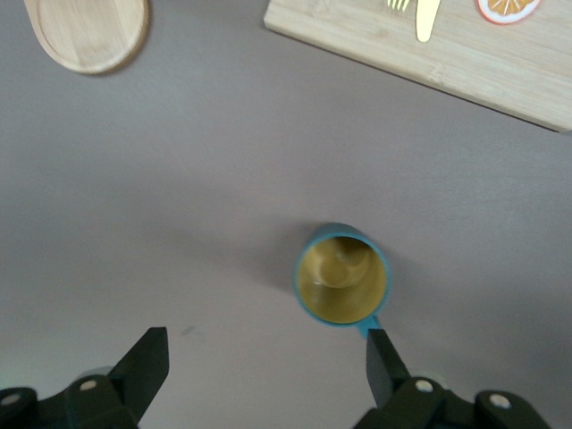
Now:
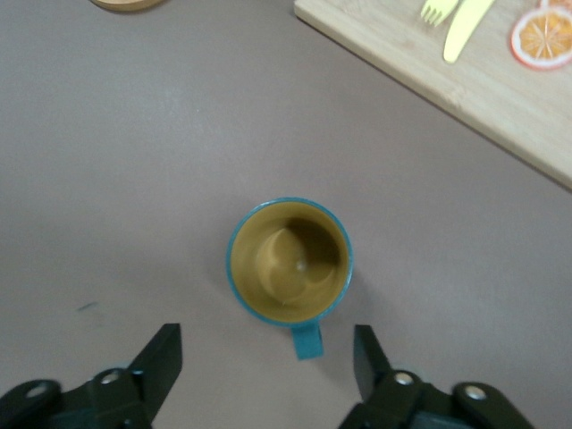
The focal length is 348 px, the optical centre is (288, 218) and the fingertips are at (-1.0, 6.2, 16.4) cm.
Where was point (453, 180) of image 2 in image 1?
[451, 150]
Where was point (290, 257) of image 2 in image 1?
[330, 252]
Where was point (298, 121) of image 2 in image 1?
[302, 132]
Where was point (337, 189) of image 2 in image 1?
[352, 184]
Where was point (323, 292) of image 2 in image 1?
[365, 272]
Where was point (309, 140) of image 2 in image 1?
[317, 147]
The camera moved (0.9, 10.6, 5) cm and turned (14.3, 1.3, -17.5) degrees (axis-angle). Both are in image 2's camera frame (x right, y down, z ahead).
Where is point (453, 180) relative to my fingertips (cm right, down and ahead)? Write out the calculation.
Same point in image 1: (451, 150)
Lens distortion: small
Without the rotation = (451, 150) rotated by (-14.3, -1.3, 17.5) degrees = (441, 287)
Parallax in y = 287 - 180 = 107 px
Pixels from centre = 287 - 218 = 69 px
Depth = (focal length × move down - pixels from centre × move ahead) / parallax = (348 × 10.6 - 69 × 5) / 107 = (3688.8 - 345) / 107 = 3343.8 / 107 = 31.3 cm
Right of the camera = (x - centre x) × depth / focal length = (453 - 288) × 31.3 / 348 = 14.8 cm
Down from the camera = (y - centre y) × depth / focal length = (180 - 218) × 31.3 / 348 = -3.4 cm
Offset = (right, down, depth) - fingertips = (14.8, -3.4, 31.3) - (-1.0, 6.2, 16.4) = (15.8, -9.6, 14.9) cm
Between the fingers? no
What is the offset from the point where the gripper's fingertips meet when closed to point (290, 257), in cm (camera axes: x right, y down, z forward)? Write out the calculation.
Same point in image 1: (330, 252)
Lens distortion: small
Without the rotation = (330, 252) rotated by (-14.3, -1.3, 17.5) degrees = (298, 353)
Parallax in y = 353 - 257 = 96 px
Pixels from centre = 353 - 218 = 135 px
Depth = (focal length × move down - pixels from centre × move ahead) / parallax = (348 × 10.6 - 135 × 5) / 96 = (3688.8 - 675) / 96 = 3013.8 / 96 = 31.4 cm
Right of the camera = (x - centre x) × depth / focal length = (290 - 288) × 31.4 / 348 = 0.2 cm
Down from the camera = (y - centre y) × depth / focal length = (257 - 218) × 31.4 / 348 = 3.5 cm
Offset = (right, down, depth) - fingertips = (0.2, 3.5, 31.4) - (-1.0, 6.2, 16.4) = (1.2, -2.7, 15.0) cm
Between the fingers? no
